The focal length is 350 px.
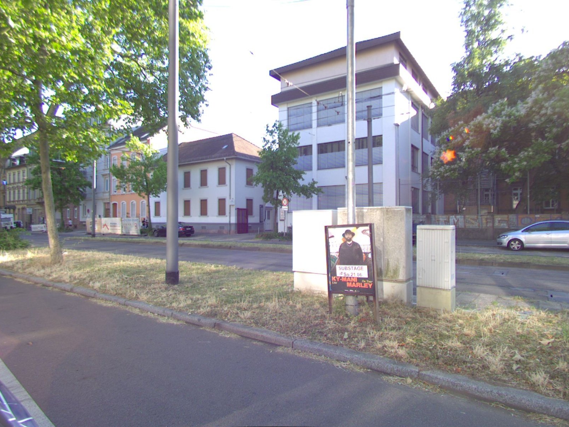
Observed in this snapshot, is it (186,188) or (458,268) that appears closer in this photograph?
(458,268)

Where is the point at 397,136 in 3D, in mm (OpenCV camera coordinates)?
(8809, -5874, 27979)

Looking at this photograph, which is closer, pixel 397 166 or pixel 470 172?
pixel 470 172

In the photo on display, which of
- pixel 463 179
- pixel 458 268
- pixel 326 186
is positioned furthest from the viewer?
pixel 326 186

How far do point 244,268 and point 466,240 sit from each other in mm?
18905

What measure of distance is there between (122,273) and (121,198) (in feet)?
147

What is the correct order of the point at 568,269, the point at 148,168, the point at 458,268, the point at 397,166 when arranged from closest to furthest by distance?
the point at 458,268
the point at 568,269
the point at 397,166
the point at 148,168

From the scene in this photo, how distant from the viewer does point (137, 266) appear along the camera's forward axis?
9.37 m

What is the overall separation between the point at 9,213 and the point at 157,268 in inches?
3297

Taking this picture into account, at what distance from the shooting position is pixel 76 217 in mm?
55784

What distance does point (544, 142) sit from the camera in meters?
25.6

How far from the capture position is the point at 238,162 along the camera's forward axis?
1475 inches

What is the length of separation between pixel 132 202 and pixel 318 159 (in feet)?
93.4

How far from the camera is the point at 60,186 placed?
47.0m

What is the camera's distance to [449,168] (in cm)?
2378

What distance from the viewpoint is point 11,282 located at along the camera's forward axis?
847 cm

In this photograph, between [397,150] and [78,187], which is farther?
[78,187]

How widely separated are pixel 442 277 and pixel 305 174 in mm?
18717

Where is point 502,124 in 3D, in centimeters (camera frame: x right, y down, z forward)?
(1273, -508, 2099)

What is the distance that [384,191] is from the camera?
27.9 meters

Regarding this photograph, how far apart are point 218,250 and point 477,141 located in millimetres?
18056

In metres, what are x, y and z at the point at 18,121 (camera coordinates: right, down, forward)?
(-6.53, -2.18, 8.58)

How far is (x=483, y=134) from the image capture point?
24255 millimetres
